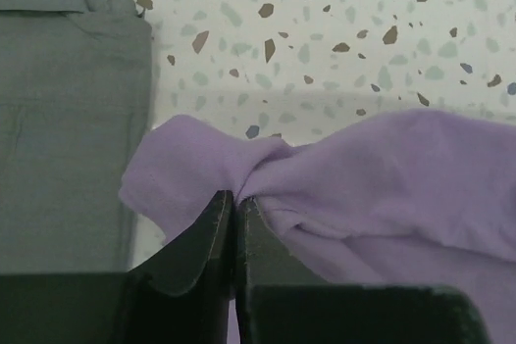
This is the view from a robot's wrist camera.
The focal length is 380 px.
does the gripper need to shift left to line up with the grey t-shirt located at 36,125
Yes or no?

Yes.

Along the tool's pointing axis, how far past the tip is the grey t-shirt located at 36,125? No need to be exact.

7 inches.

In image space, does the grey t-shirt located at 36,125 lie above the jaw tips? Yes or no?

Yes.

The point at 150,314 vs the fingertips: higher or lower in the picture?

Lower.

